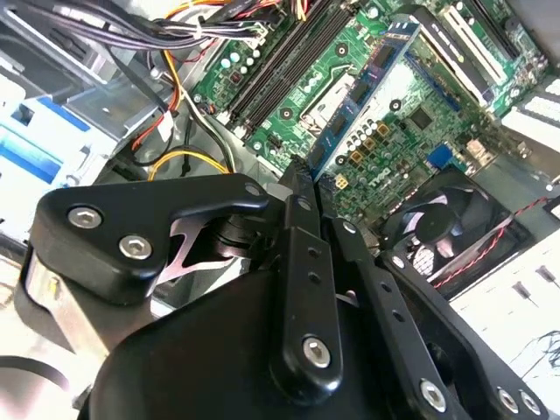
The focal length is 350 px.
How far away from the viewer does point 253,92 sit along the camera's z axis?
31.7cm

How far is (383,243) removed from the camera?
1.072 feet

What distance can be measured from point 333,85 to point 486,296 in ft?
0.704

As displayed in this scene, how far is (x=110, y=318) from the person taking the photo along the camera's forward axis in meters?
0.070

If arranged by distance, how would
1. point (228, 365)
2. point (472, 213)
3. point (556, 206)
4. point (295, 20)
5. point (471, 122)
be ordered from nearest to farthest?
point (228, 365), point (556, 206), point (472, 213), point (295, 20), point (471, 122)

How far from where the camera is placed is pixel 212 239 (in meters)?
0.114

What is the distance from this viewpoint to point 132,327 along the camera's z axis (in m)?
0.070

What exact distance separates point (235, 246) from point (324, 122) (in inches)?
9.65

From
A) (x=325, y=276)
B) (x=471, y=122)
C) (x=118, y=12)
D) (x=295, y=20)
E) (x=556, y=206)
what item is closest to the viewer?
(x=325, y=276)

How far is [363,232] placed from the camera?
381 millimetres

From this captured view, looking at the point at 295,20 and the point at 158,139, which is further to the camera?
the point at 158,139

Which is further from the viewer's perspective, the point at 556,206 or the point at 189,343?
the point at 556,206

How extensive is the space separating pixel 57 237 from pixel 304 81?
28.6cm

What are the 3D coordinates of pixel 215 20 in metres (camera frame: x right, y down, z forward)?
(-0.044, -0.133, 0.244)

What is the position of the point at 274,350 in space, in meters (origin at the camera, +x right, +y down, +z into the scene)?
(-0.001, 0.027, 0.067)

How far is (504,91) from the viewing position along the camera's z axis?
329mm

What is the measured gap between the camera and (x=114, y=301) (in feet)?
0.237

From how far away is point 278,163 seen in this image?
35.9 cm

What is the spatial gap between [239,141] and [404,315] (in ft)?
0.971

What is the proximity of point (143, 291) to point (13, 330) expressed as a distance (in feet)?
1.470

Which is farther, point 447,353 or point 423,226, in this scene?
point 423,226

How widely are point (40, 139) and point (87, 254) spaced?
0.493 ft

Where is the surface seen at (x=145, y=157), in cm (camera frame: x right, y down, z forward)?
(-13.7, -5.3, 35.9)
